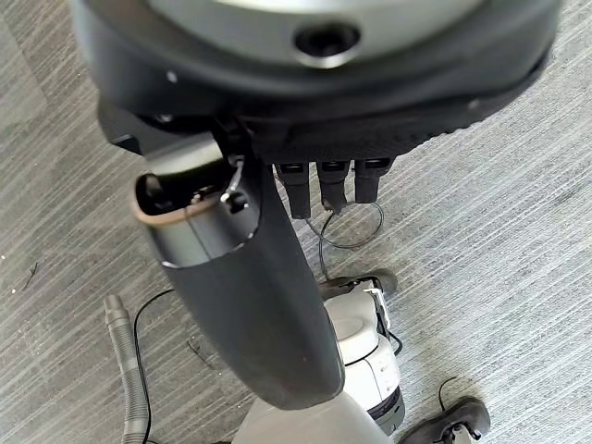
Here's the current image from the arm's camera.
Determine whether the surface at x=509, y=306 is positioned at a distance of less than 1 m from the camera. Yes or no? Yes.
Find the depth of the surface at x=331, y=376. Estimated at 99 mm.
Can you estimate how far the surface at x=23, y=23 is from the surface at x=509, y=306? Close to 1326 mm.
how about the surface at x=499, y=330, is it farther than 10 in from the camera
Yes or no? Yes.
